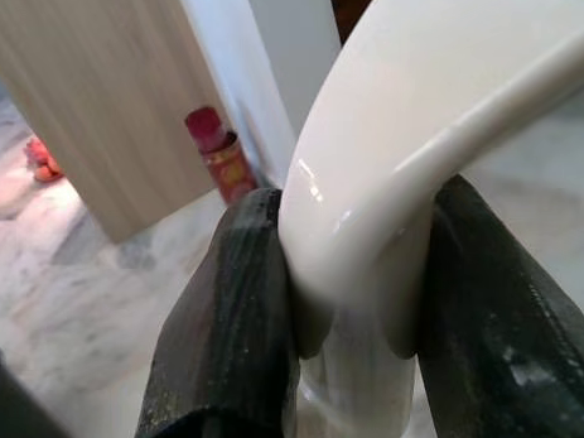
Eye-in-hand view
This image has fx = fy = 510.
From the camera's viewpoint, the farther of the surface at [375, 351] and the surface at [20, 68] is the surface at [20, 68].
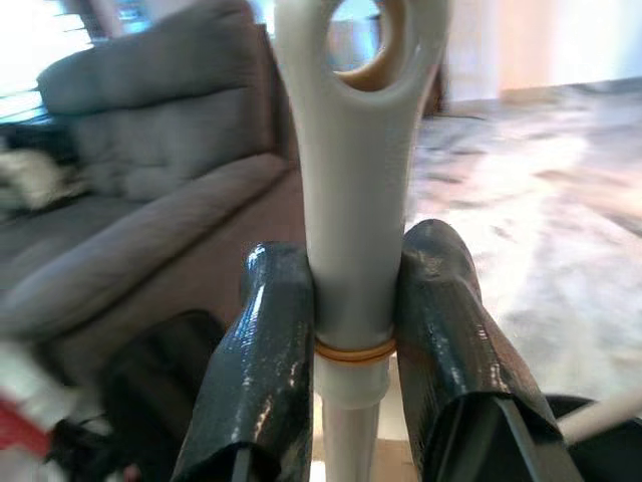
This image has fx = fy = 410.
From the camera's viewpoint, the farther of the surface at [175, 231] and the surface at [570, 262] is the surface at [570, 262].
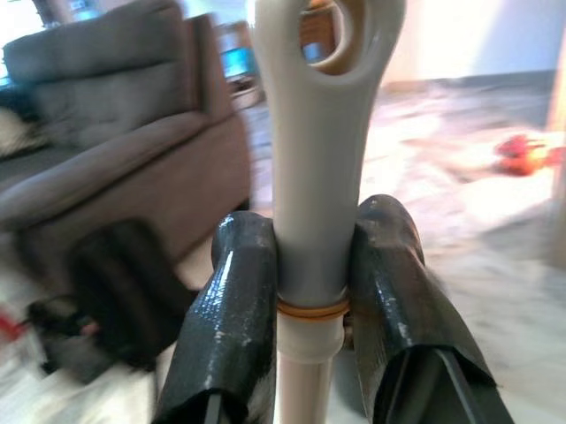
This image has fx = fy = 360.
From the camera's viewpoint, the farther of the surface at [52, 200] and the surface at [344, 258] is the surface at [52, 200].
